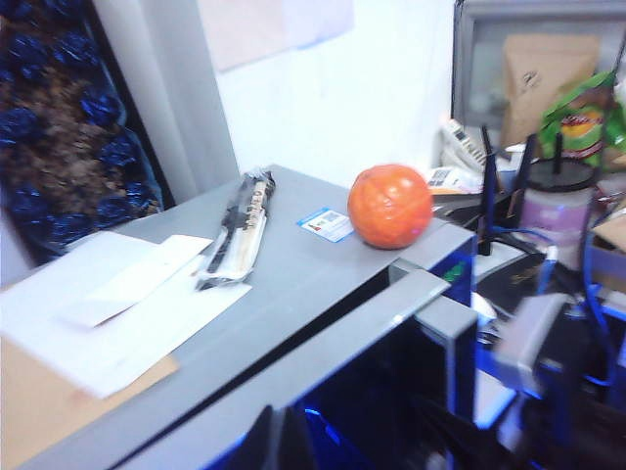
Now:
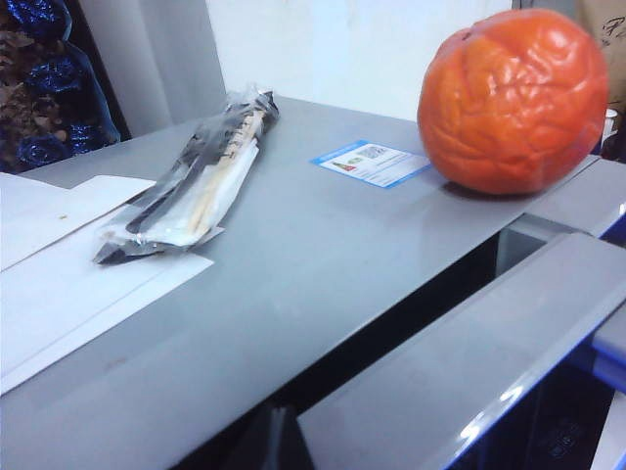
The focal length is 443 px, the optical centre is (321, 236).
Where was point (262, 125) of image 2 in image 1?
[266, 197]
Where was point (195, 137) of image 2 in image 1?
[228, 209]
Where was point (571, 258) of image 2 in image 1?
[409, 280]
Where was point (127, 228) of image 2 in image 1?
[207, 271]
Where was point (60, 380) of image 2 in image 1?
[199, 339]
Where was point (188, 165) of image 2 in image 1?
[227, 229]
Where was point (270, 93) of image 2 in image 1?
[269, 172]
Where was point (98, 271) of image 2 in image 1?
[197, 293]
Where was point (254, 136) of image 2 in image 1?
[263, 207]
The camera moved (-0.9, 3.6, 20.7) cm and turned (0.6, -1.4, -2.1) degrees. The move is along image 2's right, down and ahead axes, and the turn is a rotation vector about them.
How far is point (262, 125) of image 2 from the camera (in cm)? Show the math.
Match in image 1: (266, 197)
Lens distortion: small
With the camera's turn undone = (266, 197) rotated by (-0.6, 1.4, 2.1) degrees = (278, 200)
Shift in y = 200 - 125 = 75 px
Pixels from centre = 200 - 236 = -36 px
Depth = (focal length * move down - pixels from centre * move ahead) / shift = (443 * 3.6 - (-36) * 20.7) / 75 = (1594.8 - (-745.2)) / 75 = 2340 / 75 = 31.2 cm
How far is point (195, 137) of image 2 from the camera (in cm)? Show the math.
Match in image 1: (228, 209)
Lens distortion: small
With the camera's turn undone = (228, 209) rotated by (-0.6, 1.4, 2.1) degrees = (240, 211)
Shift in y = 211 - 137 = 74 px
Pixels from centre = 211 - 236 = -25 px
Depth = (focal length * move down - pixels from centre * move ahead) / shift = (443 * 3.6 - (-25) * 20.7) / 74 = (1594.8 - (-517.5)) / 74 = 2112.3 / 74 = 28.5 cm
